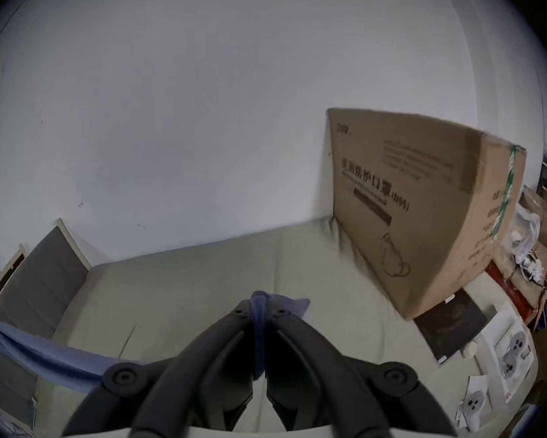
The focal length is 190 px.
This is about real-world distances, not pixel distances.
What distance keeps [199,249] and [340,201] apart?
2.180 ft

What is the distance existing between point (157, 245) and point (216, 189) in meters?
0.444

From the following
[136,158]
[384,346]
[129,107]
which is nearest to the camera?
[384,346]

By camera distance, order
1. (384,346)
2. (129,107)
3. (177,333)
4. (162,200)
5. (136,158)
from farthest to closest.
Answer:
(162,200), (136,158), (129,107), (177,333), (384,346)

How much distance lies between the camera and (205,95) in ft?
1.834

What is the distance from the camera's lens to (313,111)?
657 millimetres

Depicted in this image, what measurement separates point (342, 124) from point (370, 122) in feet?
0.596

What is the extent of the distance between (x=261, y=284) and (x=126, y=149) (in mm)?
762

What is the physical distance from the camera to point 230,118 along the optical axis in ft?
2.039

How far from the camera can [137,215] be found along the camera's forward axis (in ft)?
2.406

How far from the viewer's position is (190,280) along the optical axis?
2.133 ft

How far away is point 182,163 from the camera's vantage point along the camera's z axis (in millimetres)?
670

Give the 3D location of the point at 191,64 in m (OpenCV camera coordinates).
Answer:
(-0.282, -0.561, 0.484)

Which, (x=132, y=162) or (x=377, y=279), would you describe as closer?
(x=377, y=279)

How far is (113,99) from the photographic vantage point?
46.1 centimetres

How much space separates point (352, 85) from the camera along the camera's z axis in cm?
61.1

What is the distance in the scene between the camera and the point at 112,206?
26.78 inches

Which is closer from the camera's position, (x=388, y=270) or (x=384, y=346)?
(x=384, y=346)

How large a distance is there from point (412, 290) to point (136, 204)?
3.510 ft

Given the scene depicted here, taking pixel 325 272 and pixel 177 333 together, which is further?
pixel 325 272

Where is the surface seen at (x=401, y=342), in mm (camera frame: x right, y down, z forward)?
(339, 313, 346)

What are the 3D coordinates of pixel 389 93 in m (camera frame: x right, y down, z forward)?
(0.542, -0.572, 0.631)

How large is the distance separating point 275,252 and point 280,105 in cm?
56.7
